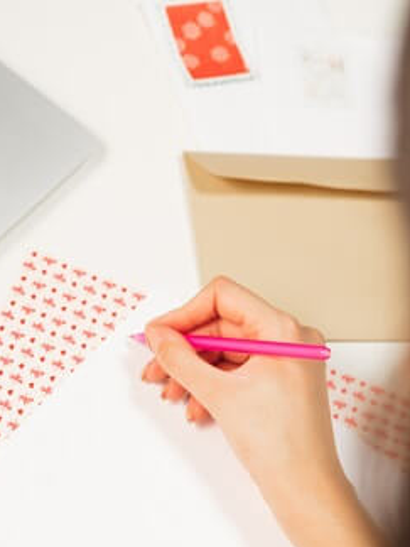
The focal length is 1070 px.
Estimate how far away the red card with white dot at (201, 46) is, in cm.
78.4
